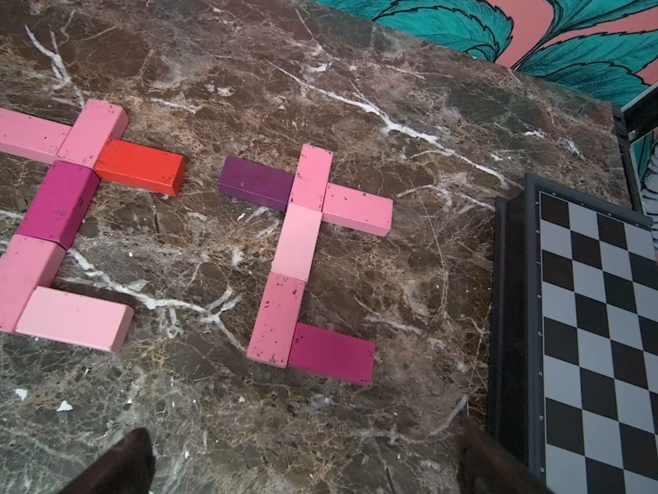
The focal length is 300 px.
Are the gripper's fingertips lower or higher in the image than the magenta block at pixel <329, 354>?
lower
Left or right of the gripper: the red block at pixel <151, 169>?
left
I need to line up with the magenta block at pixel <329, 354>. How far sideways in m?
right 0.017
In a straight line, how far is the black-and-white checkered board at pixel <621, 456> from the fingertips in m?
0.247
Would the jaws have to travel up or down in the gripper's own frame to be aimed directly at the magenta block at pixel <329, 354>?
down
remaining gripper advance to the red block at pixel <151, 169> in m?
0.187
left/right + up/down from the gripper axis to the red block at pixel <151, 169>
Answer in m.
left 0.123, up 0.045
